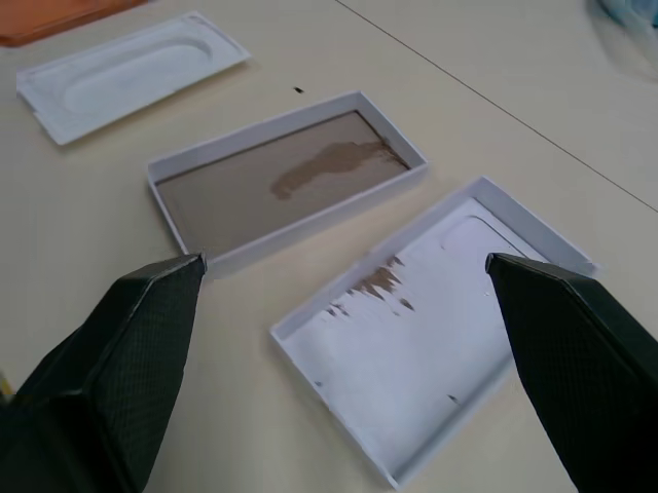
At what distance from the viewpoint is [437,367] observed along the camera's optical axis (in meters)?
0.238

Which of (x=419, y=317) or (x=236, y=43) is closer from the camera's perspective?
(x=419, y=317)

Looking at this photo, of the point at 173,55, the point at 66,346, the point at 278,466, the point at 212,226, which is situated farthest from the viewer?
the point at 173,55

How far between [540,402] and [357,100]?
12.83 inches

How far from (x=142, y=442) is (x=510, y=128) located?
0.381 metres

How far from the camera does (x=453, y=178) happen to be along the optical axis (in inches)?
12.89

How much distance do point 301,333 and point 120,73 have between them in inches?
12.08

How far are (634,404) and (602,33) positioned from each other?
1.821 ft

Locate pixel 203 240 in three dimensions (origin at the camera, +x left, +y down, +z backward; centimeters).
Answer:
(8.3, -0.3, -28.0)

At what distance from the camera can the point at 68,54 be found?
1.267 ft

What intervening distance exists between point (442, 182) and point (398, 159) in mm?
41

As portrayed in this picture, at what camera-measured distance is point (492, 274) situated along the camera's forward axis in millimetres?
103

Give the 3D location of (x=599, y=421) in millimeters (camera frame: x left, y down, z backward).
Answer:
(-43, 27, -62)

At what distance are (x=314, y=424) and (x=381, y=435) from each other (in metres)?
0.037

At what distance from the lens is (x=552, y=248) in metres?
0.284

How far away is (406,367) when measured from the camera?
238 millimetres

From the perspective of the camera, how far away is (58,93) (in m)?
0.357

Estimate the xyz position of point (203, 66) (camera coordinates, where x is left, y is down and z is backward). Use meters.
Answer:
(0.116, -0.172, -0.388)

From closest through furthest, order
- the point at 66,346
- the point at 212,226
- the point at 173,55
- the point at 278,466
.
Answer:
the point at 66,346 < the point at 278,466 < the point at 212,226 < the point at 173,55

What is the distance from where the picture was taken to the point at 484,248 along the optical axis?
0.288 m

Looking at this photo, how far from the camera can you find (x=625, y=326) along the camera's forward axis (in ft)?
0.208

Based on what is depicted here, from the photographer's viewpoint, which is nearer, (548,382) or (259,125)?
(548,382)
